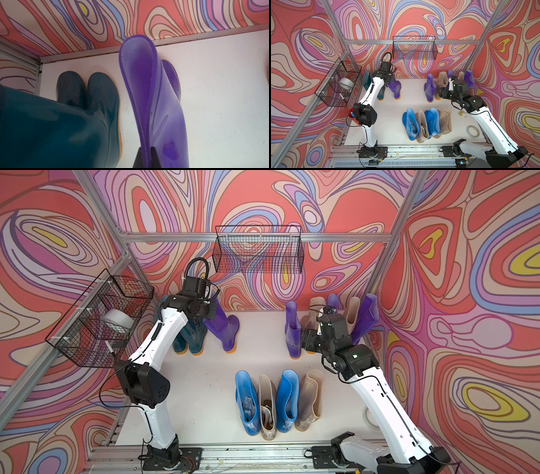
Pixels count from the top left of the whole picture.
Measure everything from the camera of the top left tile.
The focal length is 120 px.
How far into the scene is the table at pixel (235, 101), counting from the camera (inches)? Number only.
12.3
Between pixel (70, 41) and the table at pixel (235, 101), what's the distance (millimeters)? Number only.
521
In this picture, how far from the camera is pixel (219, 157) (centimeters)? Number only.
28.6
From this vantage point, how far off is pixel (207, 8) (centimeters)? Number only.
31.9
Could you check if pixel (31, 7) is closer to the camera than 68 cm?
yes
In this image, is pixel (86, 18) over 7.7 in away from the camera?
yes
